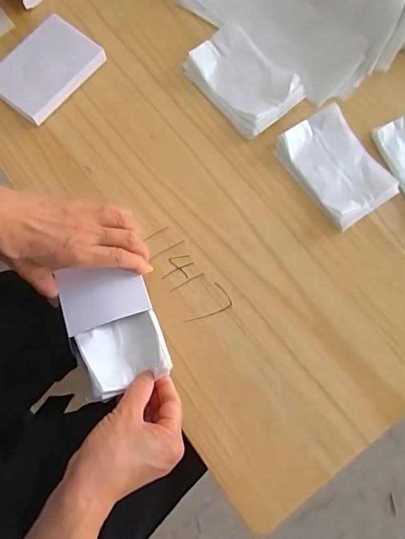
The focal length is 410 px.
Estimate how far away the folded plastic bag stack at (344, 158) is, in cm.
46.9
